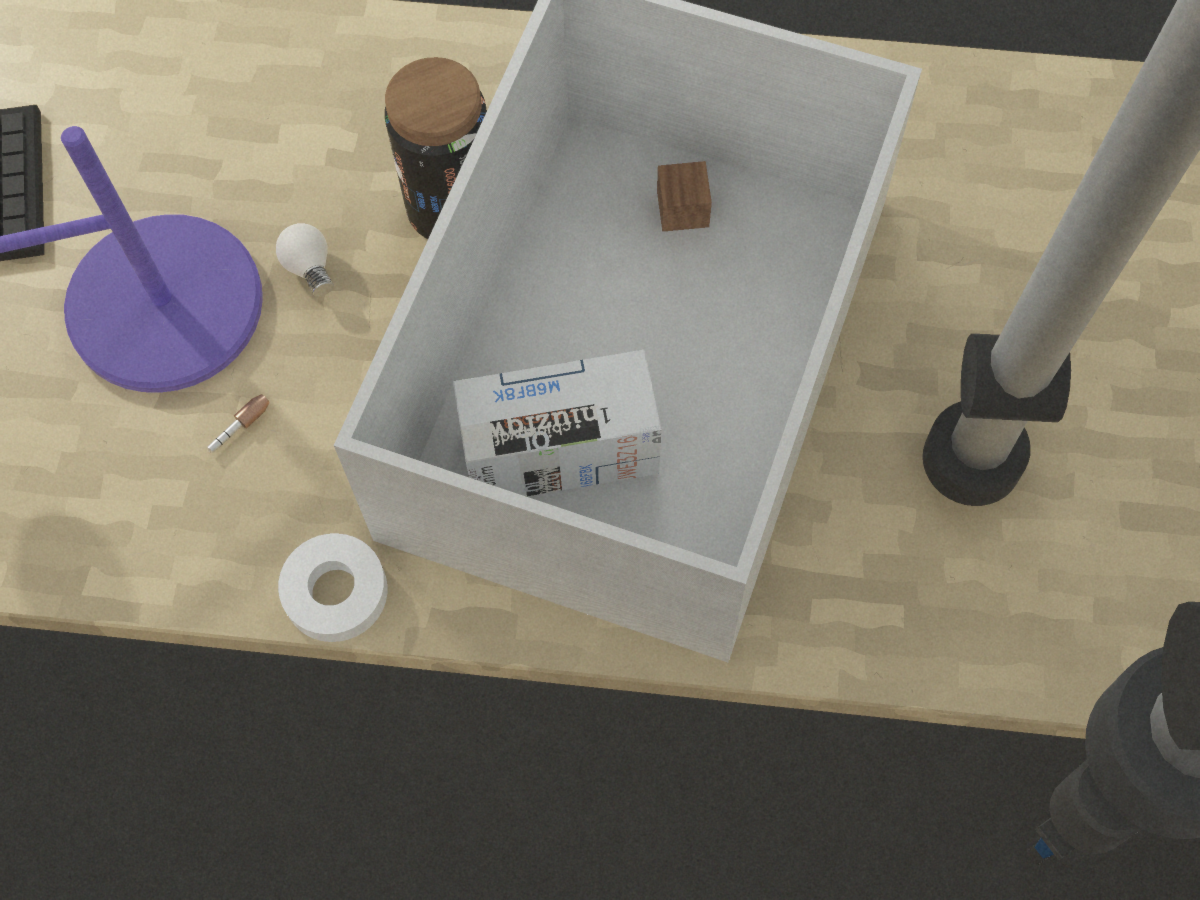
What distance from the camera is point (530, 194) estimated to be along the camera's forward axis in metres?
1.23

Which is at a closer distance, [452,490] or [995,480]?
[452,490]

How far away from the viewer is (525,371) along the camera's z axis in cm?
109.7

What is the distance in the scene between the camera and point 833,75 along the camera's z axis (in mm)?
1108

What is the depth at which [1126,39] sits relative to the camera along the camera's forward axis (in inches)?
93.01

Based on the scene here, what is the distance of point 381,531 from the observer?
1111 mm

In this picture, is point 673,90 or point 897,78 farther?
point 673,90

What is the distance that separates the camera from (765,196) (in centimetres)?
123.9

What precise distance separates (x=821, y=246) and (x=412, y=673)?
0.98 m

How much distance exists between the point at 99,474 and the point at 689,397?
424 millimetres

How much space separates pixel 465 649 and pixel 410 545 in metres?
0.08

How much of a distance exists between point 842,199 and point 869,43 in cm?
14.8

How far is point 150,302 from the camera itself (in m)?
1.20

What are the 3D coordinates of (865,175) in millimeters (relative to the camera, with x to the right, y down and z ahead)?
(195, -202, 1199)

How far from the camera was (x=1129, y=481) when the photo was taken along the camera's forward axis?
3.767 feet

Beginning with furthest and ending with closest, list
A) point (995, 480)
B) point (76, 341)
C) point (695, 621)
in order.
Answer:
point (76, 341)
point (995, 480)
point (695, 621)

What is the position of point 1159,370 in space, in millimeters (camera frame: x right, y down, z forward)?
(405, -58, 1181)
